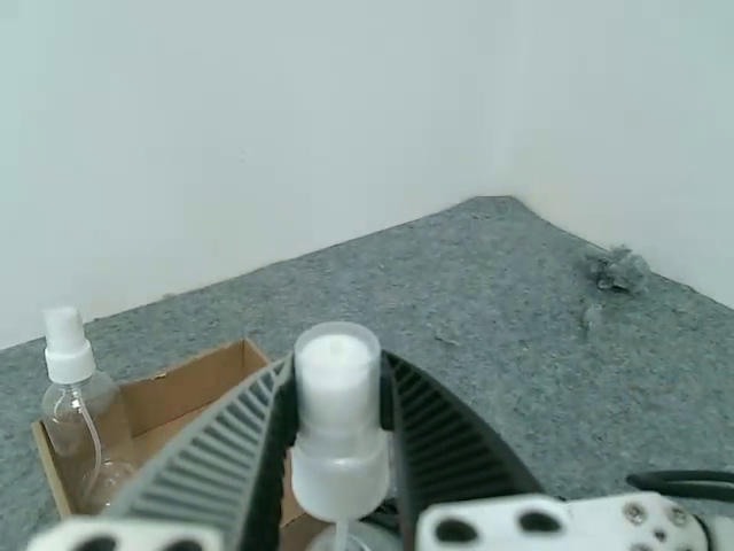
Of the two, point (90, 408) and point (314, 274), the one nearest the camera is point (90, 408).
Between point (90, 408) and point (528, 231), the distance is 63.8 cm.
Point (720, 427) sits 46.5 cm from the camera.
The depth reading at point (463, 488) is 8.3 cm.
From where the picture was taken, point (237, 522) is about 7.6 cm away.
